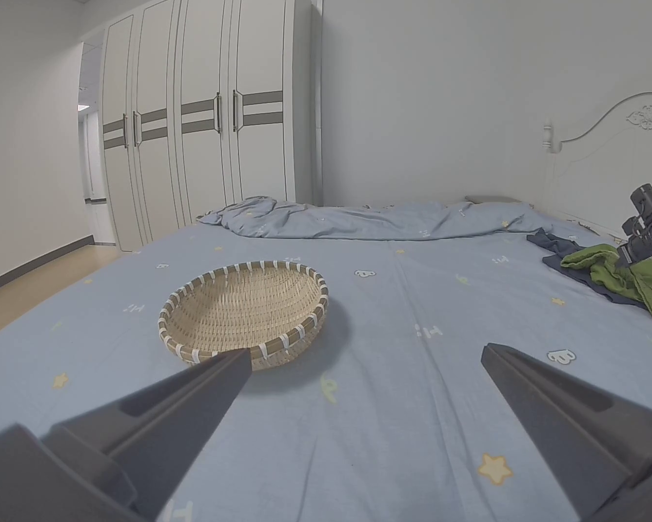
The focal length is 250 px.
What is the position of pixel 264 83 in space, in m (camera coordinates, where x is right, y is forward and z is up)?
(-0.374, 1.198, 0.967)

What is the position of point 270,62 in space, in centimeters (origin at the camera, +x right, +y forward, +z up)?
(-34.5, 114.6, 107.7)

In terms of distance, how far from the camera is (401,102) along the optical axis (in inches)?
60.79

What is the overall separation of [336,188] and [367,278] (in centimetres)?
140.5

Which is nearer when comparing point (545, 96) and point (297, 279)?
point (297, 279)

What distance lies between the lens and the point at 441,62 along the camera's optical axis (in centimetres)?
136.3

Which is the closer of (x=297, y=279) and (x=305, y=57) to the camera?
(x=297, y=279)

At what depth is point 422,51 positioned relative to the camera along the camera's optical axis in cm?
135.8

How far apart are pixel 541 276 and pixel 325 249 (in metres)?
0.637

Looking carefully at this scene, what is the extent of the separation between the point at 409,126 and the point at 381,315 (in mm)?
1648

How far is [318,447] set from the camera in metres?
0.243

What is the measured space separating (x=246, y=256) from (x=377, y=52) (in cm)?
171.4

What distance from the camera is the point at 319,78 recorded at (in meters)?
1.546

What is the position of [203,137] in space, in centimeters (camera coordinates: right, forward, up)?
(-76.2, 135.9, 71.8)

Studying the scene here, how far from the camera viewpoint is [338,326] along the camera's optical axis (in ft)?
1.451

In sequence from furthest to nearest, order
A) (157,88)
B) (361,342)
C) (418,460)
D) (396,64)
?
(396,64) → (157,88) → (361,342) → (418,460)

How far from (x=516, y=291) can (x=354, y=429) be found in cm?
47.3

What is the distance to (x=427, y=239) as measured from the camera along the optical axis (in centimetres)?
83.7

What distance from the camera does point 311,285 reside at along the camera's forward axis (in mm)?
469

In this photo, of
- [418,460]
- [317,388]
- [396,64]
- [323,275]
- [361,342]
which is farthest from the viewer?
[396,64]

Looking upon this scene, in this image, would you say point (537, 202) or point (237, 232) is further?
point (537, 202)

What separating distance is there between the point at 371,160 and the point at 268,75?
3.036ft

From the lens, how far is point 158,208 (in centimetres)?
158.5
